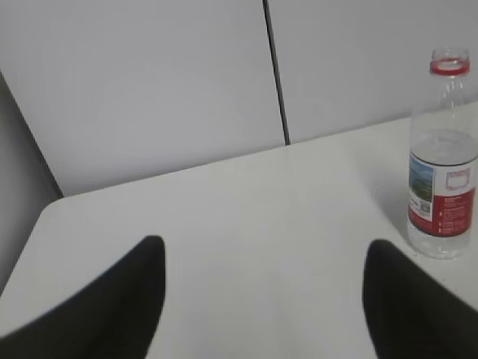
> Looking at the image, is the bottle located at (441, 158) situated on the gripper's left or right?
right
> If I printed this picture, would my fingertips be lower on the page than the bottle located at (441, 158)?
yes
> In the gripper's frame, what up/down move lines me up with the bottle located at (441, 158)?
down 2.5 inches
